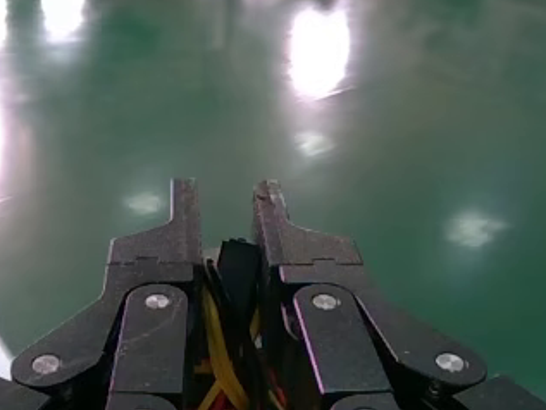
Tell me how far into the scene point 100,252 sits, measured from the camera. 2.34 meters.
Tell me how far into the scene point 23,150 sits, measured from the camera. 2.85 meters.
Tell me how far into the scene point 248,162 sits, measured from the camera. 2.87 meters.
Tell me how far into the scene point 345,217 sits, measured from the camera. 2.60 meters.
